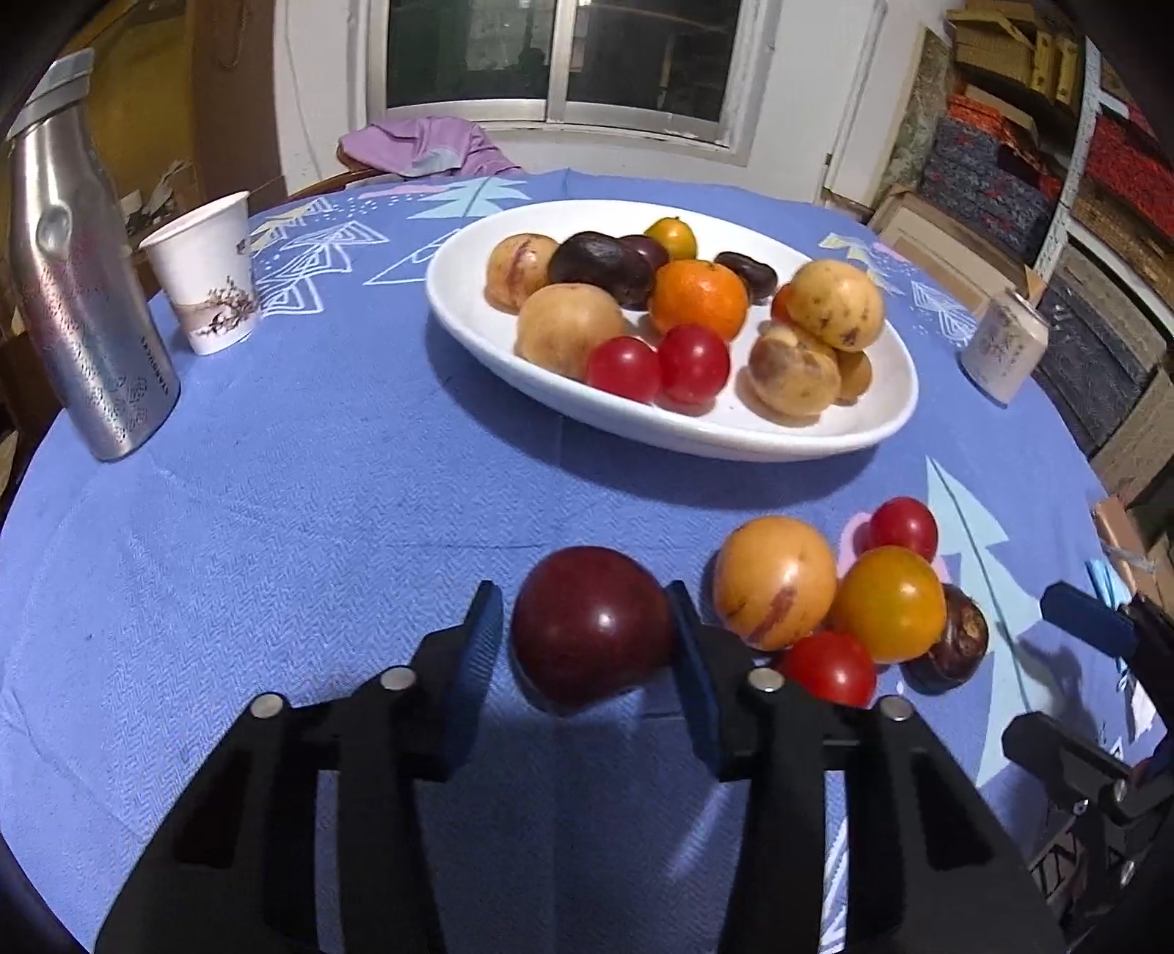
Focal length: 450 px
Operator: Find the dark brown mangosteen in the camera frame (x right, y down, z forward) and report its coordinates in m.
Robot: (0.125, 0.052, 0.107)
Operator: With axes x right, y down, z forward, give the vector in m that goes from the camera to the dark red plum.
Robot: (0.003, 0.033, 0.094)
